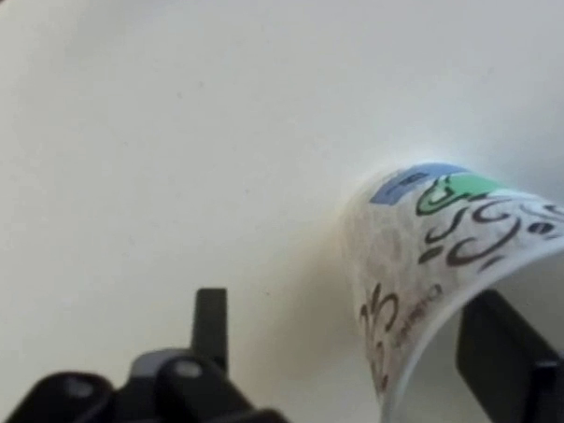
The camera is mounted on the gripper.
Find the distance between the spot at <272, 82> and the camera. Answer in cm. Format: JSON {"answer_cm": 23.7}
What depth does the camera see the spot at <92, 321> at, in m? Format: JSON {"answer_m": 0.257}
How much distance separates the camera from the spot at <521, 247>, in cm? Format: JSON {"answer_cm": 14.7}
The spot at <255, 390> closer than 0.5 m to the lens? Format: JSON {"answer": true}
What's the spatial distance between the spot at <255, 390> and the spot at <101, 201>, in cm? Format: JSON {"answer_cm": 10.1}
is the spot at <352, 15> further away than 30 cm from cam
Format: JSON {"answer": false}
